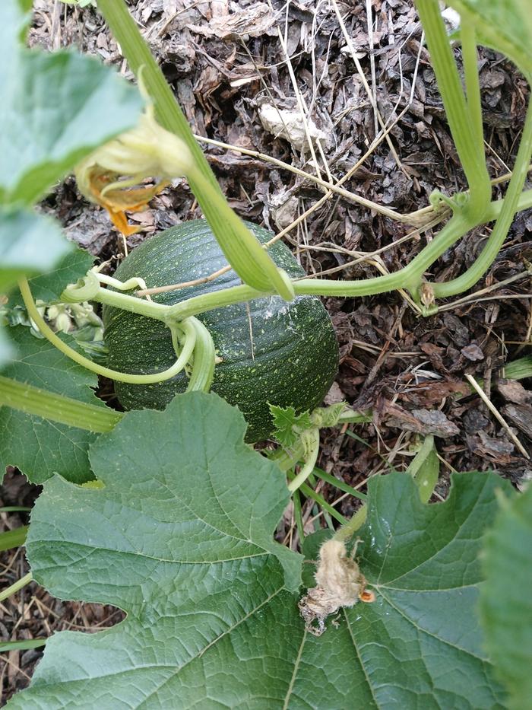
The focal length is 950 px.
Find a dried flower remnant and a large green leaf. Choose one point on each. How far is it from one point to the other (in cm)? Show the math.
Dried flower remnant: at (132, 167), depth ≈ 54.5 cm
Large green leaf: at (239, 583), depth ≈ 73.5 cm
Difference across the image ≈ 28.9 cm
Depth difference = 73.5 − 54.5 = 19.0 cm
Straight-line distance = √(difference across the image² + depth difference²) = √(28.9² + 19.0²) = 34.6 cm
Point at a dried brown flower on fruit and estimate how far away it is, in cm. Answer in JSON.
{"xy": [333, 587], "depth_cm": 70.7}
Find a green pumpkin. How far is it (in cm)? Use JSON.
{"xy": [238, 331], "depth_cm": 85.1}
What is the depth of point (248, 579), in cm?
73.7
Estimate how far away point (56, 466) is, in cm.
77.4
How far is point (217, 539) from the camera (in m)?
0.73
